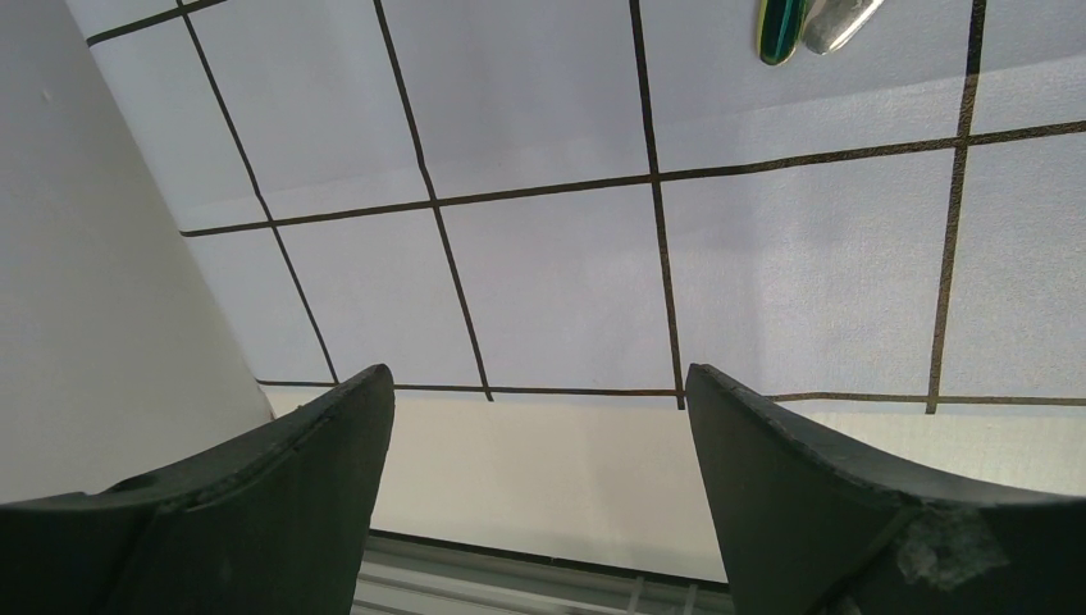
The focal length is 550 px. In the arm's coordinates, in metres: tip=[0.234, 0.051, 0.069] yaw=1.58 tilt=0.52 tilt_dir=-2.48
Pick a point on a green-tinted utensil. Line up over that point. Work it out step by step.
Green-tinted utensil: at (785, 37)
Going straight down, the gripper lands at: (595, 285)
Gap right in the picture ≈ 0.050 m
Gap up in the picture ≈ 0.082 m
Picture right, in the arm's axes = (cos(yaw), sin(yaw)) = (cos(1.58), sin(1.58)) = (-0.009, 1.000)
Picture up, in the arm's axes = (-sin(yaw), cos(yaw)) = (-1.000, -0.009)
Move = gap right * picture right + gap up * picture up = 0.050 * (-0.009, 1.000) + 0.082 * (-1.000, -0.009) = (-0.082, 0.049) m
Goal = tip + move = (0.234, 0.051) + (-0.082, 0.049) = (0.152, 0.100) m
Distance to move = sqrt((-0.082)^2 + 0.049^2) = 0.096 m
Lined up before moving (within 0.02 m)? 0.096 >= 0.02, so no
